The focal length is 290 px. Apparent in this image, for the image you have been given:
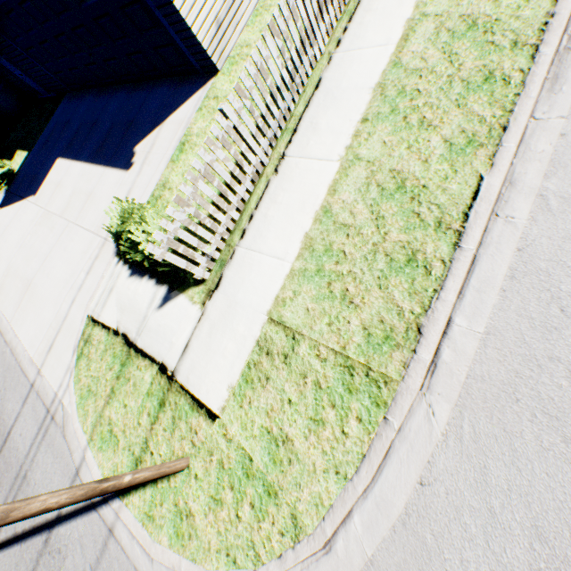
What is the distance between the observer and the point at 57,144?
35.9 ft

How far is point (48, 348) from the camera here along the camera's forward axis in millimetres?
6594

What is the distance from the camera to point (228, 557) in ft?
10.9

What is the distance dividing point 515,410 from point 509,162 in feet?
9.07

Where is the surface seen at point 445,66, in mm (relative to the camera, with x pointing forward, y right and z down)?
(4086, 2292, -3135)

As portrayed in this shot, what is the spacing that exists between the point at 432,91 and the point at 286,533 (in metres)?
5.93

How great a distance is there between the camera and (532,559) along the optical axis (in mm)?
2348

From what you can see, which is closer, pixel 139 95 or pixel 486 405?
pixel 486 405

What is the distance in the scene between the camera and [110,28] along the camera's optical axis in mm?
7480

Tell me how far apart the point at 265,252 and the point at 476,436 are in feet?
11.2

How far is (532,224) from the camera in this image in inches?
122

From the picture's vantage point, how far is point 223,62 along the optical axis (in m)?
7.07

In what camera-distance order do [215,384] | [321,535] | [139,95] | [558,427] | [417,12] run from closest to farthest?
[558,427] < [321,535] < [215,384] < [417,12] < [139,95]

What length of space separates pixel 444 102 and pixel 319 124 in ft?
6.14

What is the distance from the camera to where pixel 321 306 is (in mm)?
3789

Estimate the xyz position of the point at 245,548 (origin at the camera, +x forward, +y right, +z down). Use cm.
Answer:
(327, -46, 301)

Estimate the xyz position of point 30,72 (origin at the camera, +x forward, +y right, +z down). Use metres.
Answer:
(12.18, -10.87, -9.08)

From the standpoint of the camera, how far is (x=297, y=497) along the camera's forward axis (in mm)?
3195

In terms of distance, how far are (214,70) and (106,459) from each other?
28.4 feet

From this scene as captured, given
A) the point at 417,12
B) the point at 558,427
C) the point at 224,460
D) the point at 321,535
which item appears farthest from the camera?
the point at 417,12

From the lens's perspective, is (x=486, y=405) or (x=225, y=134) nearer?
(x=486, y=405)

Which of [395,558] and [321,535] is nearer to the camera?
[395,558]

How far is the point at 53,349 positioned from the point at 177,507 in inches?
192
